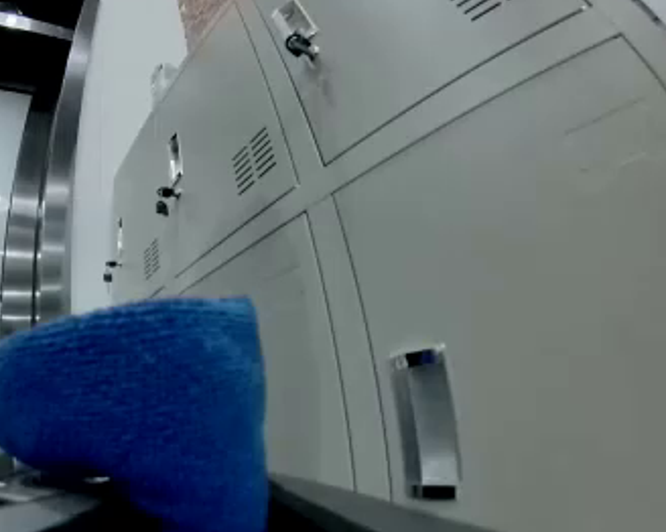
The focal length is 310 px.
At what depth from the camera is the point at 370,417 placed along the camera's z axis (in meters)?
0.232

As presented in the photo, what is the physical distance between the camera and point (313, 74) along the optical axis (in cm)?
32.8

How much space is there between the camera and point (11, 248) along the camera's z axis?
1.870 feet

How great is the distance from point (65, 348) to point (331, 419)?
9.53 inches

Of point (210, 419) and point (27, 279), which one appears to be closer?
point (210, 419)

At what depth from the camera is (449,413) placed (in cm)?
20.4

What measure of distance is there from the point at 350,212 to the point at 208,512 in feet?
0.825

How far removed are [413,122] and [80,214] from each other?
0.825m

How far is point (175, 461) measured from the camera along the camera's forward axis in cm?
4.7

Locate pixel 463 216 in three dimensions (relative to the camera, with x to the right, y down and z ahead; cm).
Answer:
(9.2, -3.5, 22.6)

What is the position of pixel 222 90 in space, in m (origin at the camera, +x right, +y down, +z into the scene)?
(-0.149, -0.278, 0.433)

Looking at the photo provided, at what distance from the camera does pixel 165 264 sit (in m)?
0.460

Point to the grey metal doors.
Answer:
(557, 313)

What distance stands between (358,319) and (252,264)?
0.142 m

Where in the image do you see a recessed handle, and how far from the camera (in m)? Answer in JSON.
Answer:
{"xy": [425, 419], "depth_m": 0.211}

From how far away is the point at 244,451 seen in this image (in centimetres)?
5.8

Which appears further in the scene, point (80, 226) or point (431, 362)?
point (80, 226)

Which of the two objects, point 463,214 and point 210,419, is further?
point 463,214

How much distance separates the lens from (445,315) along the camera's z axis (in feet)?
0.723
